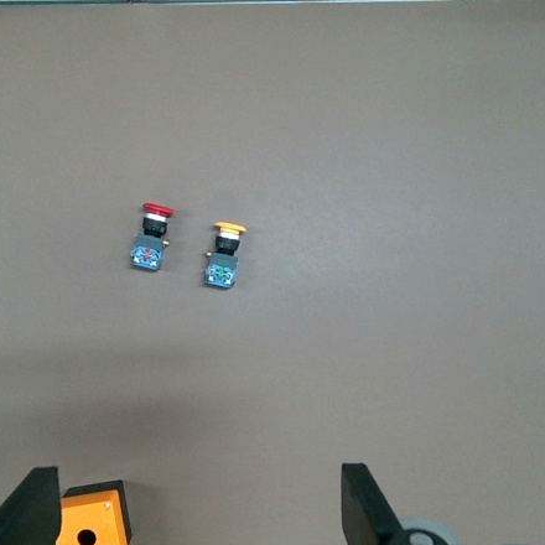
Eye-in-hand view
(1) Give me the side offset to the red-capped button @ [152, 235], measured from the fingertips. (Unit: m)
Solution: 0.080 m to the left, roughly.
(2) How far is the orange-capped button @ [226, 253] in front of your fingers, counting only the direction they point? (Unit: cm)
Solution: That'd be 43.0 cm.
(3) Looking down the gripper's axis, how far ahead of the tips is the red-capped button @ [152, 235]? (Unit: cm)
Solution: 42.6 cm along the approach axis.
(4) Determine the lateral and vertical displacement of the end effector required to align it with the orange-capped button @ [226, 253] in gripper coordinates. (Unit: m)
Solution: It's 0.007 m to the right and 0.066 m up.
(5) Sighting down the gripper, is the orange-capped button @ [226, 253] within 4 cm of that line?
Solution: no
